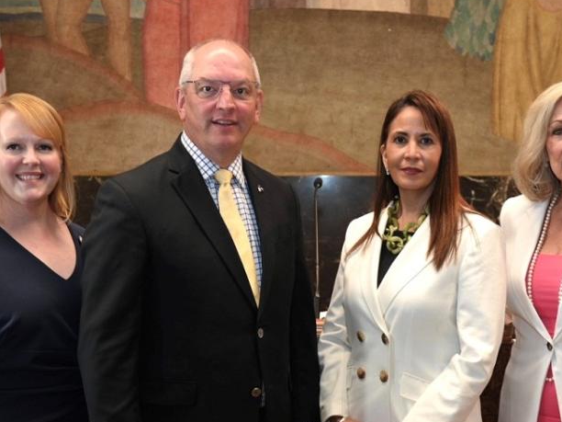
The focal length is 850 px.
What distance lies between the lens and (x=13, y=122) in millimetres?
2274

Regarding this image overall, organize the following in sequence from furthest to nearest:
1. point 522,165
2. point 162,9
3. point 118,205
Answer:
point 162,9 → point 522,165 → point 118,205

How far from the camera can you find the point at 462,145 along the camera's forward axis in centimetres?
603

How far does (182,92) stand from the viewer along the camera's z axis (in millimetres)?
2229

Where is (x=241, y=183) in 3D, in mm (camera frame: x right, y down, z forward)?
(-103, -74, 2274)

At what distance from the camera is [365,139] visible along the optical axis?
19.8ft

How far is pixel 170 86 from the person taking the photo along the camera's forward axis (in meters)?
6.05

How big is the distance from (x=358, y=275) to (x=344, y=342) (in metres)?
0.22

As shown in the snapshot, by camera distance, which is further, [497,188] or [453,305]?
[497,188]

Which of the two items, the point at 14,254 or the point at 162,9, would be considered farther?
the point at 162,9

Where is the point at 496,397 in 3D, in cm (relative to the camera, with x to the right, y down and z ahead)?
(72, 63, 284)

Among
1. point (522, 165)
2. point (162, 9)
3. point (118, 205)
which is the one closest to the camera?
point (118, 205)

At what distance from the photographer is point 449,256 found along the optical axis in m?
2.29

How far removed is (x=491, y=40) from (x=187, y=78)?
13.9 ft

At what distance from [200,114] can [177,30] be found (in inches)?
157

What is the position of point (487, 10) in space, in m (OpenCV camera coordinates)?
(1.47, -1.43, 5.98)

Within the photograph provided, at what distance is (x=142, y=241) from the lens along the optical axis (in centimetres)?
205

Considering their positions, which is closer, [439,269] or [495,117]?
[439,269]

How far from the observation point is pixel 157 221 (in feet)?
6.79

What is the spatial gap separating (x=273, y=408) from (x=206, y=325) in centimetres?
29

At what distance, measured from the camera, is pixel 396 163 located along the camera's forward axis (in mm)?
2422

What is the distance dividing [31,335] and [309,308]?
74 cm

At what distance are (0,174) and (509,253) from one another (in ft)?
4.70
